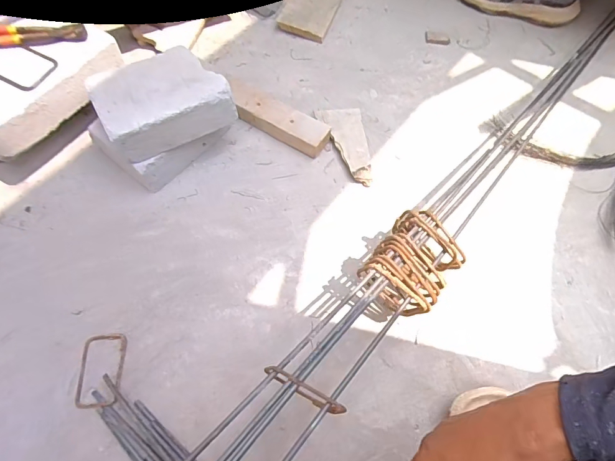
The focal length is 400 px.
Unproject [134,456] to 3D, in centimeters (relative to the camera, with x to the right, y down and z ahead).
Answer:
(-23.2, 30.3, 53.6)

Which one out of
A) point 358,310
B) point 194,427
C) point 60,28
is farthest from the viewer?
point 60,28

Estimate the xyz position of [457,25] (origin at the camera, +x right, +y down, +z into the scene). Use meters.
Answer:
(0.351, -0.480, 0.940)

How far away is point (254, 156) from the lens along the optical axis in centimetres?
75.6

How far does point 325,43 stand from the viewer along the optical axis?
34.79 inches

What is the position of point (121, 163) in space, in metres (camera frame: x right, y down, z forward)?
(-0.332, -0.119, 0.713)

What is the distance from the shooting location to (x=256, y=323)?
24.78 inches

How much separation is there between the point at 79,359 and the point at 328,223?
17.27 inches

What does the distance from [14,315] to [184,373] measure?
0.27 m

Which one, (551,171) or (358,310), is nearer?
(358,310)

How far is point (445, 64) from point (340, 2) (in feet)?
0.95

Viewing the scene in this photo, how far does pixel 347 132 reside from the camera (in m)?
0.76

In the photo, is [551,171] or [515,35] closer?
[551,171]

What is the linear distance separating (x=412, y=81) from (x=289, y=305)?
0.55 meters

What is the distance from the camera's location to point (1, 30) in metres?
0.63

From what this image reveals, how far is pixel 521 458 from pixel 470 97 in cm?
76.6

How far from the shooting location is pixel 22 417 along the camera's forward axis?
55.1 centimetres

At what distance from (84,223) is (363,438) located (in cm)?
55.3

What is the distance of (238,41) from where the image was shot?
0.88 metres

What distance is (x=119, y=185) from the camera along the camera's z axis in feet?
2.30

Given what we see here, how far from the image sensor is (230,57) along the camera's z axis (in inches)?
34.03

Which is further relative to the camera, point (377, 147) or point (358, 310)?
point (377, 147)

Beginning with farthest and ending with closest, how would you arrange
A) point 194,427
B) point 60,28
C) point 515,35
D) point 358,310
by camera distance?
point 515,35 > point 60,28 > point 194,427 > point 358,310
